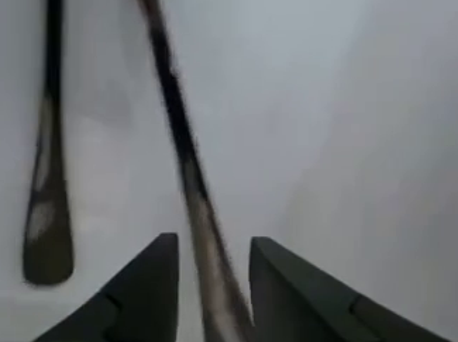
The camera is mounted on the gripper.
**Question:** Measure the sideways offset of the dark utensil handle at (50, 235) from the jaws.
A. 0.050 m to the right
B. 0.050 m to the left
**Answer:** B

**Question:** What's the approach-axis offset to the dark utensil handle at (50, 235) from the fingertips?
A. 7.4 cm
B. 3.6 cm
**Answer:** B

